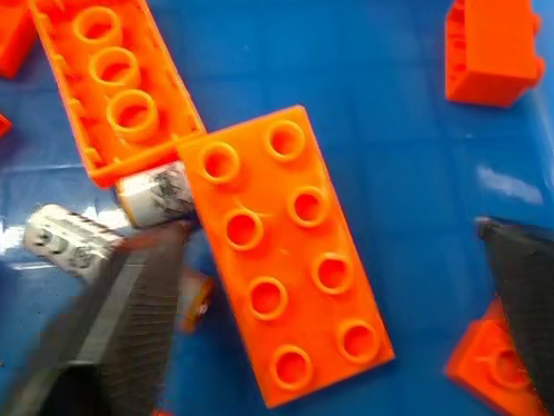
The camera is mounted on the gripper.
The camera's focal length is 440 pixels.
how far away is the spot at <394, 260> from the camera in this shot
11.7 centimetres
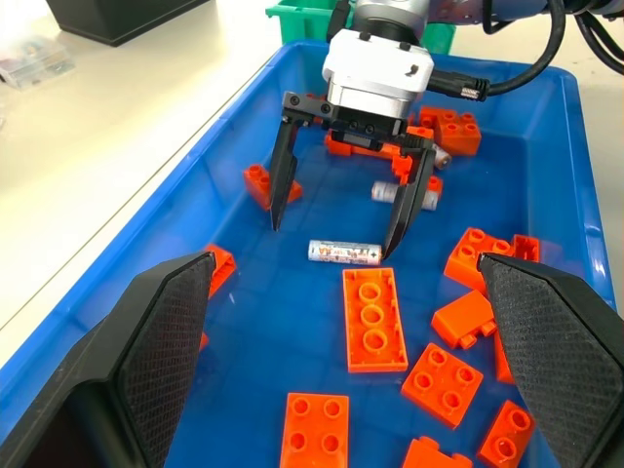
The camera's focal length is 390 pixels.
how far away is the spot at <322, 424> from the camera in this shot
17.2 centimetres
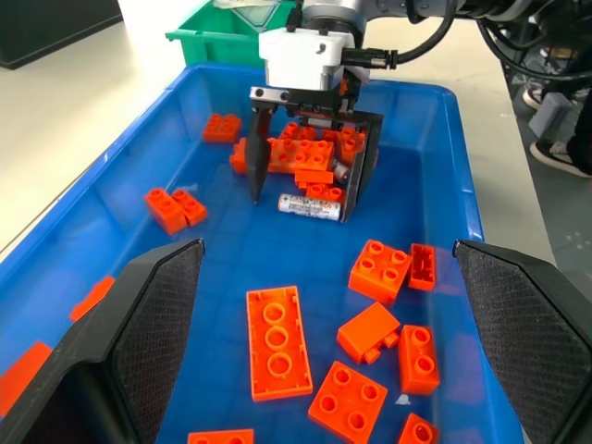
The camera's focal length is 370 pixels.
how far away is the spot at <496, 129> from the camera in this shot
36.4 centimetres
